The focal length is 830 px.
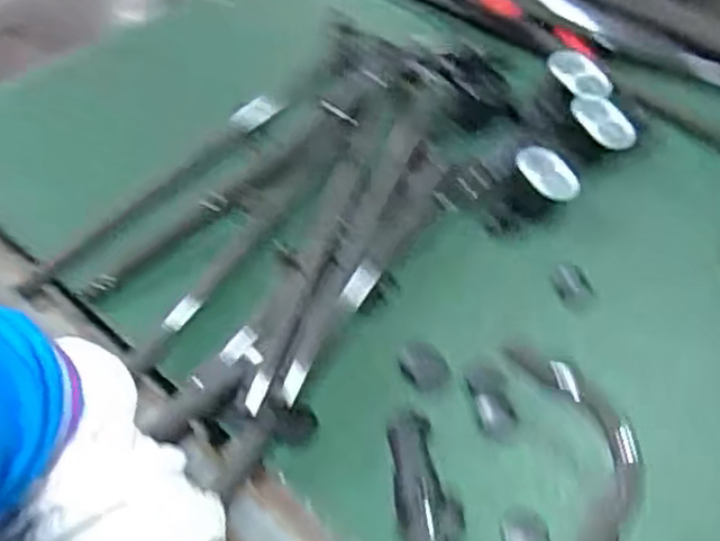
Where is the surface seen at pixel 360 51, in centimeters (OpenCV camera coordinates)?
(0.0, -24.6, 95.8)

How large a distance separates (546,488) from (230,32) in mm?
668

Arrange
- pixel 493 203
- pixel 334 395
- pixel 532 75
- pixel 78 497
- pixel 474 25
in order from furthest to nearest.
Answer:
pixel 474 25
pixel 532 75
pixel 493 203
pixel 334 395
pixel 78 497

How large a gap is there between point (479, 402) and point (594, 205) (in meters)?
0.300

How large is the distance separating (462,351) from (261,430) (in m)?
0.194

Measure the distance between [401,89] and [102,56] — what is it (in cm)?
35.6

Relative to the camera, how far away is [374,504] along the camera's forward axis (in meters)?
0.631

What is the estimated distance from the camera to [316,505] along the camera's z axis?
0.628 metres

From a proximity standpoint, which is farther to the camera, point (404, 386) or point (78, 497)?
point (404, 386)

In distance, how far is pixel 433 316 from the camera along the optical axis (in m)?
0.760

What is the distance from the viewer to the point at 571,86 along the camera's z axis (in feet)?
3.095

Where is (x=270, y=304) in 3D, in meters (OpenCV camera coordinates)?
(-0.080, 0.030, 0.733)

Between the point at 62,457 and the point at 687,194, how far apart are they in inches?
28.42

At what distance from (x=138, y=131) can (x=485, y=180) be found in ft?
1.272

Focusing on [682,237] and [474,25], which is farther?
[474,25]

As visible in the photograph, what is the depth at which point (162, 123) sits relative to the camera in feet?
3.085

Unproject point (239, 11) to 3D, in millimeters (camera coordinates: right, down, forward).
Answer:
(-152, -324, 1071)

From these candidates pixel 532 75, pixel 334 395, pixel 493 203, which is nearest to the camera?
pixel 334 395

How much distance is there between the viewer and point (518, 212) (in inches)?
34.63

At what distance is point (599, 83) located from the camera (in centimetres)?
95.4

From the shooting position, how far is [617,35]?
108.6 cm

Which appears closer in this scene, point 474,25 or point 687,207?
point 687,207

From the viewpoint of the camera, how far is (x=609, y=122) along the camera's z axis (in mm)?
910
